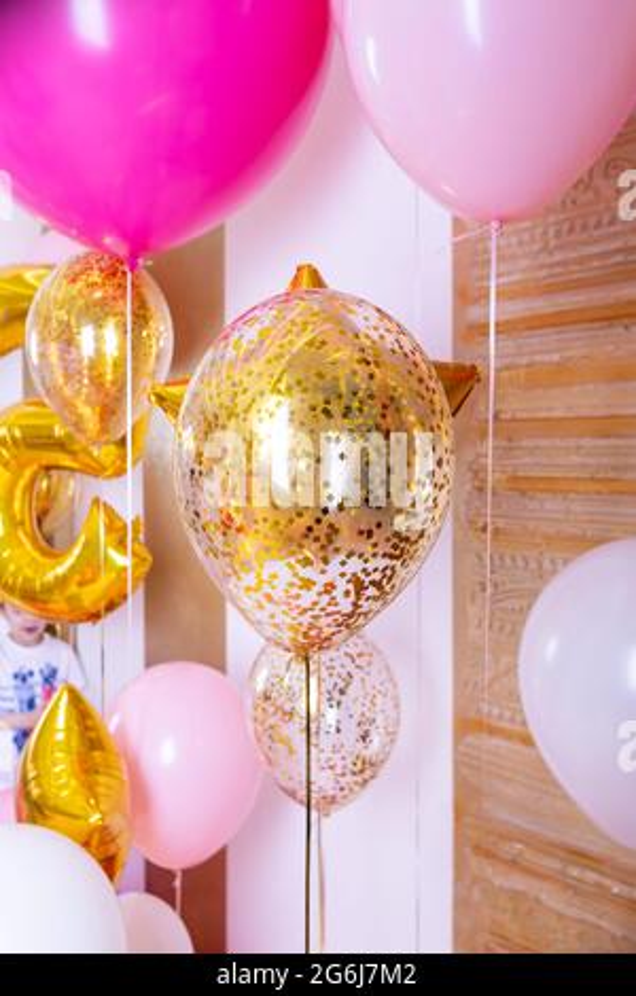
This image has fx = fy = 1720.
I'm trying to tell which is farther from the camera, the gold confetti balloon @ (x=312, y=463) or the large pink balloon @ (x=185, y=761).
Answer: The large pink balloon is further away.
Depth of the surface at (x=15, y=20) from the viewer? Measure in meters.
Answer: Close to 2.045m.
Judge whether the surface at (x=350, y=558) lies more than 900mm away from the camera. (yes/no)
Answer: yes
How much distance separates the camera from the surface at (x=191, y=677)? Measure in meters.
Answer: 2.467m or so.
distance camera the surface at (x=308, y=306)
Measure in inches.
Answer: Close to 75.1in.
